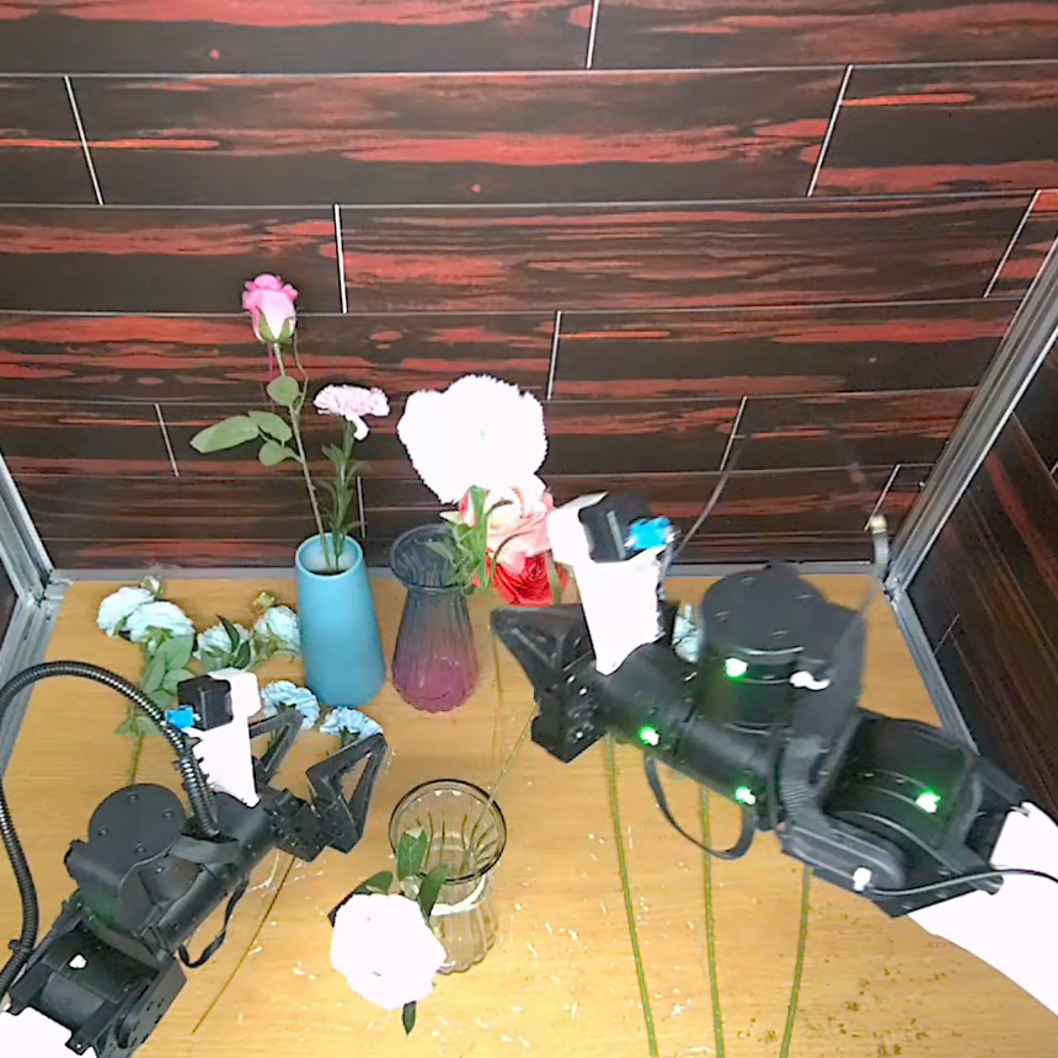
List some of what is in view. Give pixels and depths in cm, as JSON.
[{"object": "teal ceramic vase", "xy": [341, 648], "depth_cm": 100.4}, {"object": "pink rose bud stem", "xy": [271, 300], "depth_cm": 86.1}]
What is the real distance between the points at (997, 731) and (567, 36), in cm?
87.4
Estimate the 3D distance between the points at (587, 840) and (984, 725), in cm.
51.9
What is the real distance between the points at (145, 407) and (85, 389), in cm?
6.7
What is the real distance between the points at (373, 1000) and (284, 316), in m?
0.645
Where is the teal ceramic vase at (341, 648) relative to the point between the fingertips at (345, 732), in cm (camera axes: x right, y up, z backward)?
-2.9, 6.9, -29.4
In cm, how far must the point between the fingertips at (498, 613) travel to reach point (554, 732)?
10.4
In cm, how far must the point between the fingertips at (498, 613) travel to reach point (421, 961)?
22.0
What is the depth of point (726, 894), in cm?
93.5
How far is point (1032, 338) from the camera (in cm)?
96.6
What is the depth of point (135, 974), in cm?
55.4
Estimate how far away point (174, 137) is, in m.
0.821
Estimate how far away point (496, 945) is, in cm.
89.6
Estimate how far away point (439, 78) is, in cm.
78.3
